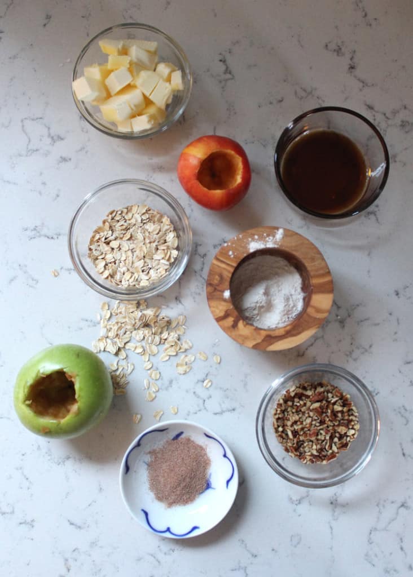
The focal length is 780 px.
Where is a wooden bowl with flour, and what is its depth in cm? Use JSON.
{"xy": [269, 288], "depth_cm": 66.8}
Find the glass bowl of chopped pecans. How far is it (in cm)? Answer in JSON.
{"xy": [317, 426], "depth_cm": 67.7}
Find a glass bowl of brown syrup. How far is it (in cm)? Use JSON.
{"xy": [331, 163], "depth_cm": 68.5}
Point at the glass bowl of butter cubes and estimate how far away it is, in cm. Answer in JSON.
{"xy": [131, 80], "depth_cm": 65.9}
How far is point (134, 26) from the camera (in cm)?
67.8
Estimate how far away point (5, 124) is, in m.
0.691
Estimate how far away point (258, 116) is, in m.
0.695
